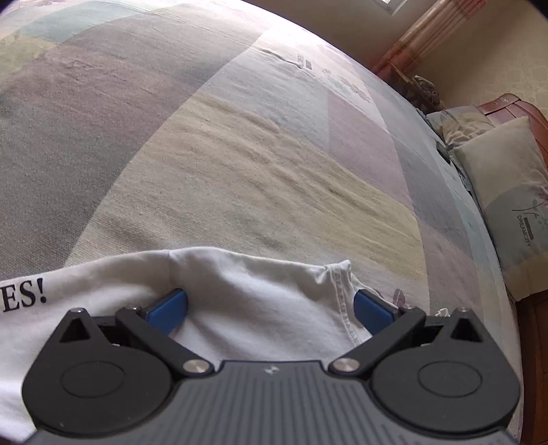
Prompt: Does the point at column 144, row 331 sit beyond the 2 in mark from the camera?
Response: Yes

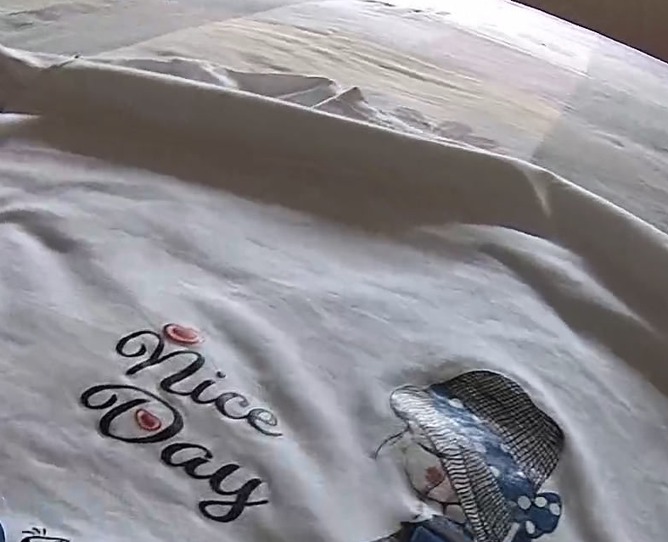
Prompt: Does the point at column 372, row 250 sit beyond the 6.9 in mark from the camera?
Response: Yes

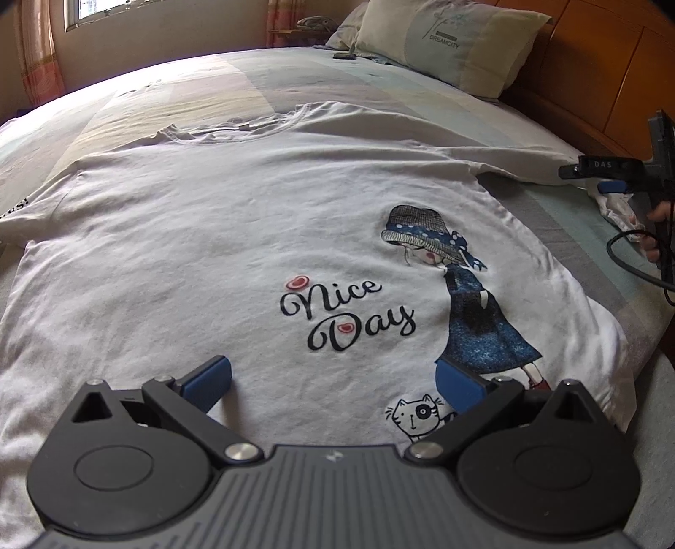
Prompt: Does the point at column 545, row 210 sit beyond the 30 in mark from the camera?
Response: No

